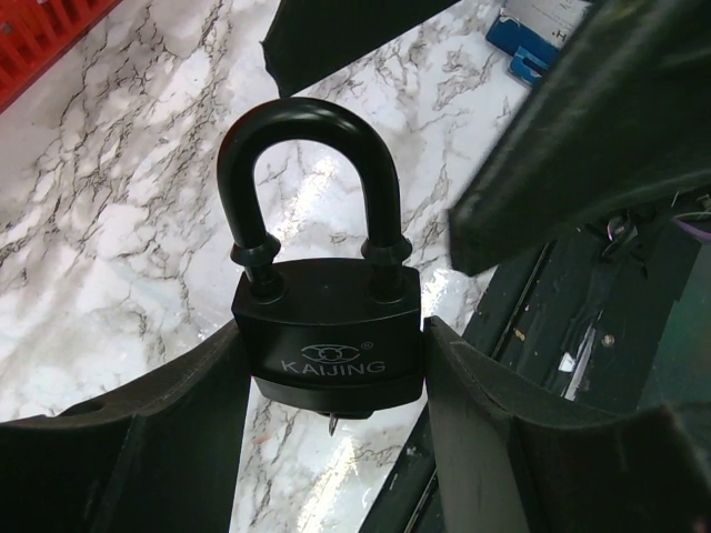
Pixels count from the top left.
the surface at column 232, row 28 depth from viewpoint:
36 centimeters
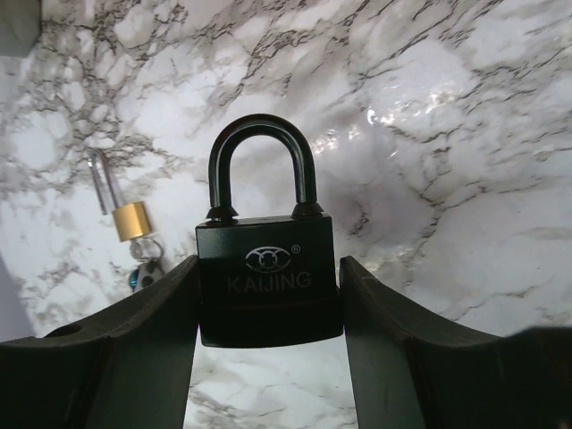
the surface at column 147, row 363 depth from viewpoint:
8 centimeters
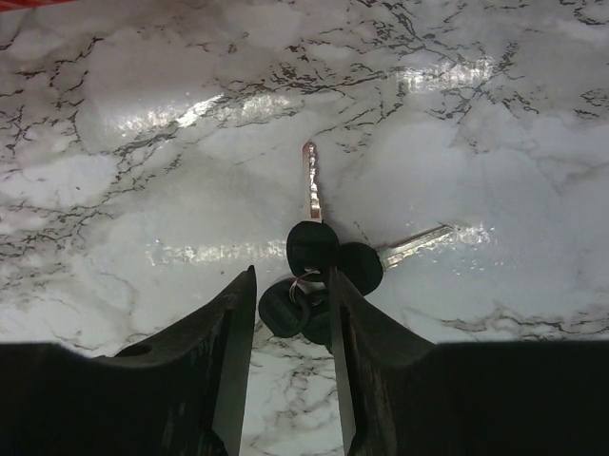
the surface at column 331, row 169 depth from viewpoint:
17 centimeters
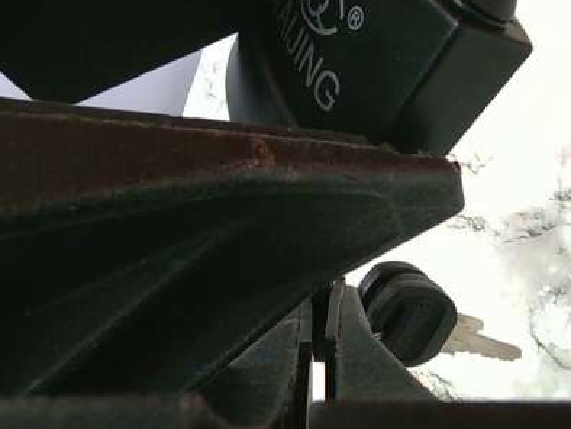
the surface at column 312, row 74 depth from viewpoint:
9 centimeters
